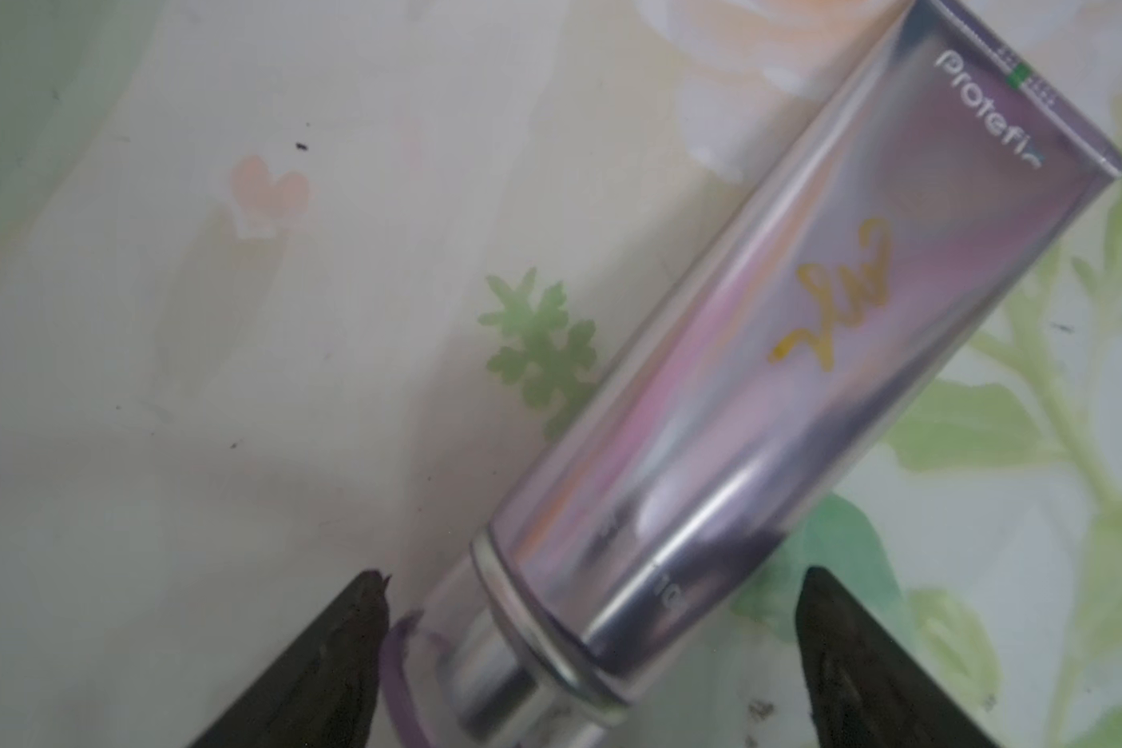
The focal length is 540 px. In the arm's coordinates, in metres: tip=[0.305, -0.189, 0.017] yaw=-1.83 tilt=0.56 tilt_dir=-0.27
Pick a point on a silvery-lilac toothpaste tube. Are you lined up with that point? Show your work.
Silvery-lilac toothpaste tube: at (947, 163)
Going straight down, the gripper lands at: (603, 590)
Error right in the image: about 0.057 m
Error up in the image: about 0.072 m
Image right, in the arm's axes = (cos(yaw), sin(yaw)) = (cos(-1.83), sin(-1.83)) = (-0.256, -0.967)
Image up, in the arm's axes = (-sin(yaw), cos(yaw)) = (0.967, -0.256)
Move = error right * image right + error up * image up = 0.057 * (-0.256, -0.967) + 0.072 * (0.967, -0.256) = (0.055, -0.074) m
New position = tip + move = (0.305, -0.189) + (0.055, -0.074) = (0.360, -0.263) m
Distance to move = sqrt(0.055^2 + (-0.074)^2) = 0.092 m
Lined up (within 0.02 m)? 0.092 >= 0.02, so no
